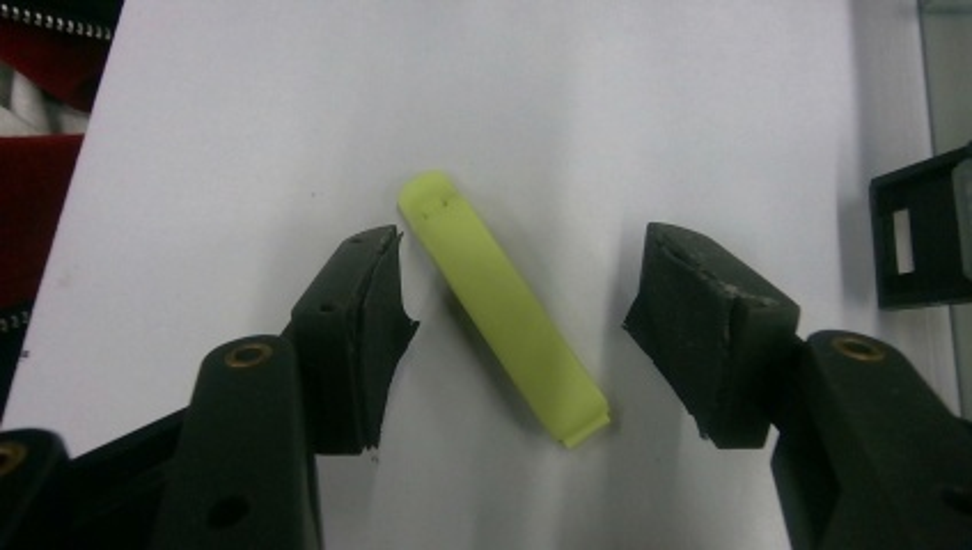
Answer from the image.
Does the yellow-green strip have a width larger than 30mm? (yes/no)
No.
What would a ruler say the yellow-green strip is, lengthwise?
Approximately 65mm.
